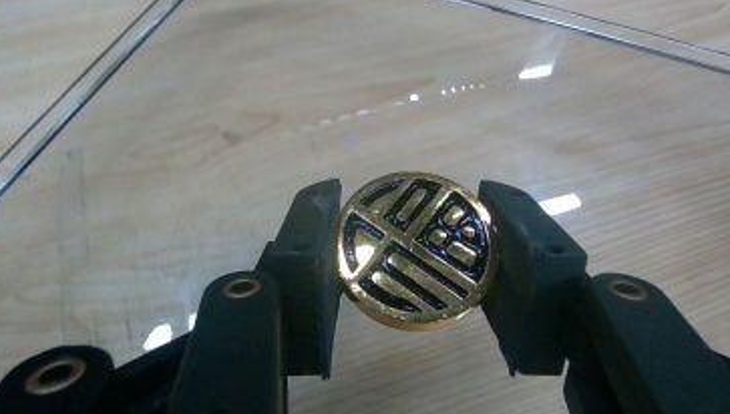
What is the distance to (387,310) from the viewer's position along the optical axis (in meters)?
0.087

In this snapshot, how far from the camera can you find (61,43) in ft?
0.693

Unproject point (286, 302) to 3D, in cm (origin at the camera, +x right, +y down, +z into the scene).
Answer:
(-1.4, 1.7, 7.7)

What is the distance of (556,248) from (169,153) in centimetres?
15.6

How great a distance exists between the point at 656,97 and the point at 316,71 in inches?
6.20

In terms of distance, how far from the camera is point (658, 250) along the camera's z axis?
6.31 inches

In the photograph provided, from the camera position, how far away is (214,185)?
0.171 metres

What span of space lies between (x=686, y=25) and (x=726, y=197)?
4.26 inches

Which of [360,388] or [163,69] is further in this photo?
[163,69]

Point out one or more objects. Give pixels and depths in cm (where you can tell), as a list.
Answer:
- clear lid [244,91]
- gold knob [417,252]: 9.2 cm

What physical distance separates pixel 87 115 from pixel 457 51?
17.1 centimetres

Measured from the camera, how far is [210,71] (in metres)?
0.202

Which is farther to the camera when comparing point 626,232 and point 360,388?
point 626,232

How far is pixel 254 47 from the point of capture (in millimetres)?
211

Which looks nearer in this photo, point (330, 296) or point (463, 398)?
point (330, 296)

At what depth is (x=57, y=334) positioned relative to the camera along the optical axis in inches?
5.61

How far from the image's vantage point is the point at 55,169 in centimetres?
17.5

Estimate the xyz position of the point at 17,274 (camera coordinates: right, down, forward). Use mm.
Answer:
(-122, 24, 153)
